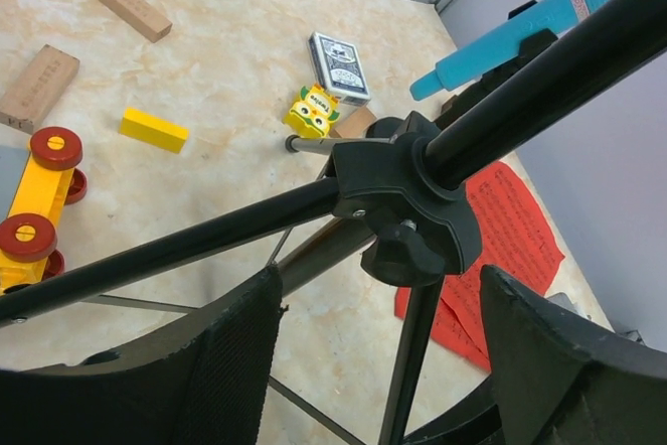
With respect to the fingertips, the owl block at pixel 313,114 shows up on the left side of the frame.
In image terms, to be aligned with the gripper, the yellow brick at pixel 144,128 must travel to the right.
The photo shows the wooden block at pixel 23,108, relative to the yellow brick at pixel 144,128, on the left.
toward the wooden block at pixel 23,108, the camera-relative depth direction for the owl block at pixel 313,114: closer
